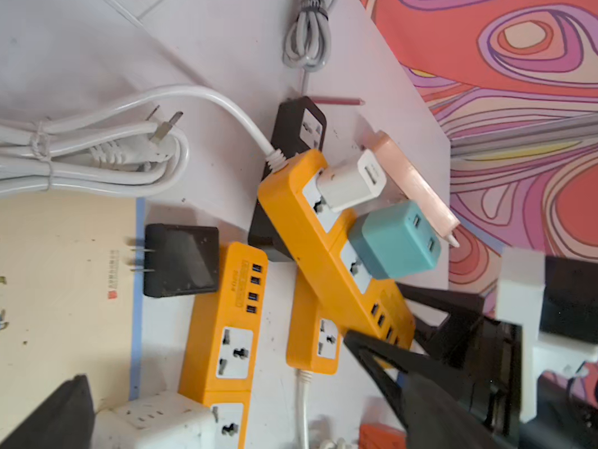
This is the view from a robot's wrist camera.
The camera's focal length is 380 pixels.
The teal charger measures 5.2 centimetres across.
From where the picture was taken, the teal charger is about 25.3 centimetres away.
